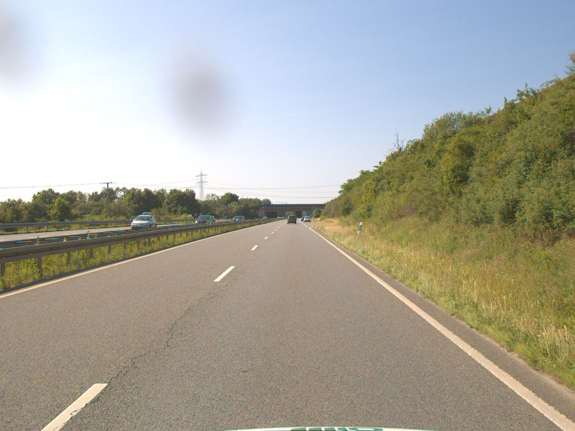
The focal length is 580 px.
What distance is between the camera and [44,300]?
10.3m

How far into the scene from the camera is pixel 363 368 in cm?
579

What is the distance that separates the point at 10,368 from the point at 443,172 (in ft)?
75.1

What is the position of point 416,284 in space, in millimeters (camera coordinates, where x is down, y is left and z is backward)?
(1376, -2702, -12085)

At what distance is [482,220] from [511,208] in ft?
10.1

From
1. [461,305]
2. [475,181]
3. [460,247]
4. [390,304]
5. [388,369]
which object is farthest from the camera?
[475,181]

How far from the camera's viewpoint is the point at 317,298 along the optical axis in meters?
10.5

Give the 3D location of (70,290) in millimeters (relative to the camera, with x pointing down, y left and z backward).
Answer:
(1436, 4343, -11765)

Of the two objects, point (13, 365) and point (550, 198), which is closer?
point (13, 365)

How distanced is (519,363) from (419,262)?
9366 mm

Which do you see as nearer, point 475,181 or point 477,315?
point 477,315

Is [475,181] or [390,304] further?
[475,181]

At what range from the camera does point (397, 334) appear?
7.37m

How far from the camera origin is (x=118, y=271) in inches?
614

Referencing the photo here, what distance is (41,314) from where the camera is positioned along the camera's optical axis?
8.94 meters

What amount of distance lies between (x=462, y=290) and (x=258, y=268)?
7351mm

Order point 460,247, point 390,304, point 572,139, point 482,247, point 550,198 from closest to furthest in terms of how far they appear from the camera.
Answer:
point 390,304 → point 550,198 → point 572,139 → point 482,247 → point 460,247

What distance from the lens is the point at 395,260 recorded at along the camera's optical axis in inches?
668

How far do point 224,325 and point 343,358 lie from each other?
244 cm

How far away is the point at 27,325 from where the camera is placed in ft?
26.1

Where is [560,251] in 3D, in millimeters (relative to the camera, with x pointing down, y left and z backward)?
(848, -6660, -13981)

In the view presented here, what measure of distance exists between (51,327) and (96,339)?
102 cm

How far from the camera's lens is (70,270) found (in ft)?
52.0
